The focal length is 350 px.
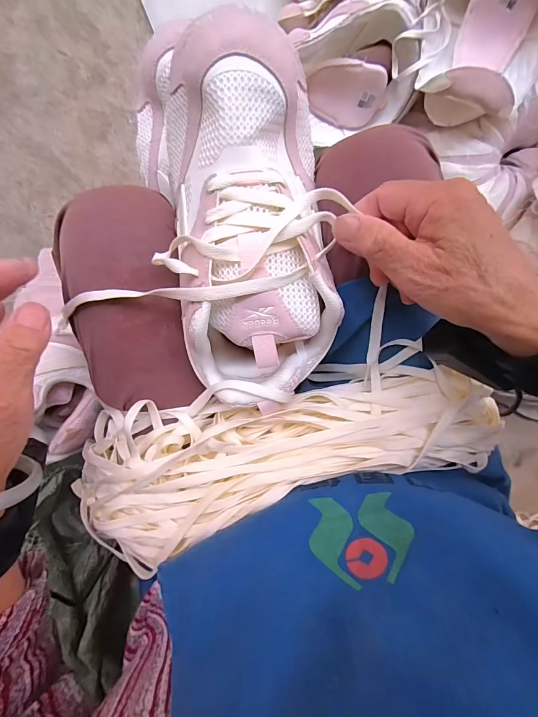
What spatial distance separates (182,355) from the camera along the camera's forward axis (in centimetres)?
26.7

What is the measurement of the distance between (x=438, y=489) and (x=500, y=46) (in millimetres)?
608

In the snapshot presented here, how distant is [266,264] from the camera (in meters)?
0.223

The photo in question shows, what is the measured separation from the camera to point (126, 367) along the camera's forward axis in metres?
0.268

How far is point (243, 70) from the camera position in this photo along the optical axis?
0.200 meters

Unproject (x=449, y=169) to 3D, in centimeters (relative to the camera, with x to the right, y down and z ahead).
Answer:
(28.8, -30.3, 55.9)

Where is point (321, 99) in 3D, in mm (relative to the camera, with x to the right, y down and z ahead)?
(82, -402, 543)

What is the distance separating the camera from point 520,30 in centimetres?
48.1

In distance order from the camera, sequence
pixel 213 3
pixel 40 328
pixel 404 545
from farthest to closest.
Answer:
1. pixel 213 3
2. pixel 404 545
3. pixel 40 328

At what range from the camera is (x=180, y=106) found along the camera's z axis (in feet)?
0.745

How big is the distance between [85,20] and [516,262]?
2.895 ft

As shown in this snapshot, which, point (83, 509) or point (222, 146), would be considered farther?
point (83, 509)

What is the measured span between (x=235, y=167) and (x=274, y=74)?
0.185 ft

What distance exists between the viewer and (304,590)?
19.9cm

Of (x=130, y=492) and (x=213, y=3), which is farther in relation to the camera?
(x=213, y=3)

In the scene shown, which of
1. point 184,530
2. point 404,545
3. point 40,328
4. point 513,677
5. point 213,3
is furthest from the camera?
point 213,3

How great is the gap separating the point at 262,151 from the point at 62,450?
341 millimetres

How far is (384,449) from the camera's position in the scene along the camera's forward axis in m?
0.276

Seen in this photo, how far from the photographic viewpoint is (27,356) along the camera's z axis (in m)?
0.184

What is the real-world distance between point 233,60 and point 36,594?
362 millimetres

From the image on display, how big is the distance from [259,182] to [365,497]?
225 mm

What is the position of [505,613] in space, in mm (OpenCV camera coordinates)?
(117, 126, 173)

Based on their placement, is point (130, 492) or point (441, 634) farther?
point (130, 492)
